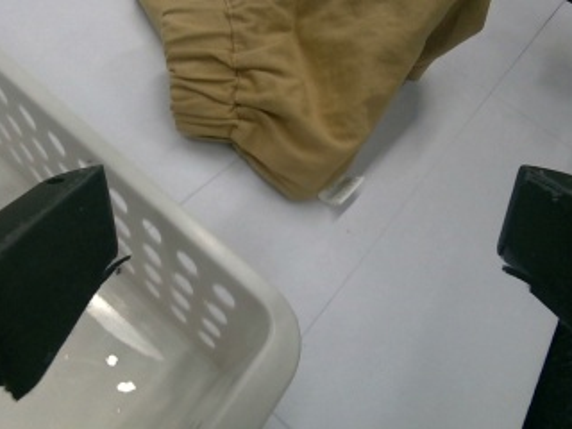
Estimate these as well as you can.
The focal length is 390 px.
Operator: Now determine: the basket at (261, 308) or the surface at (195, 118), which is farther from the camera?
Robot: The surface at (195, 118)
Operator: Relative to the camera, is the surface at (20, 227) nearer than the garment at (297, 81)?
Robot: Yes
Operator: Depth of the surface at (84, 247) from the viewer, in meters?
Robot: 0.075m
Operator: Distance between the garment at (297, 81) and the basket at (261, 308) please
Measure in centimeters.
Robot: 14.5cm
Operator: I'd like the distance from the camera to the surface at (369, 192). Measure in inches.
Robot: 9.5in
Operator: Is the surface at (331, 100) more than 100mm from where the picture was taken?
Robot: Yes
